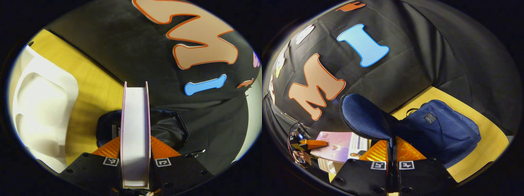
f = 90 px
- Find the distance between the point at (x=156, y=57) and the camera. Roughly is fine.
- 0.24 m.
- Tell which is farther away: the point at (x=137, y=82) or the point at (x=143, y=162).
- The point at (x=137, y=82).
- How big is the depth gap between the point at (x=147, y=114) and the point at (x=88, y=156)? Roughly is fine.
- 0.05 m.
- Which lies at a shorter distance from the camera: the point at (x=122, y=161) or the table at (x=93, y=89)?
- The point at (x=122, y=161).
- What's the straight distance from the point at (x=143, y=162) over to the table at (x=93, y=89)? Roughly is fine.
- 0.35 m.
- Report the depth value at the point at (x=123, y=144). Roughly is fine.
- 0.10 m.
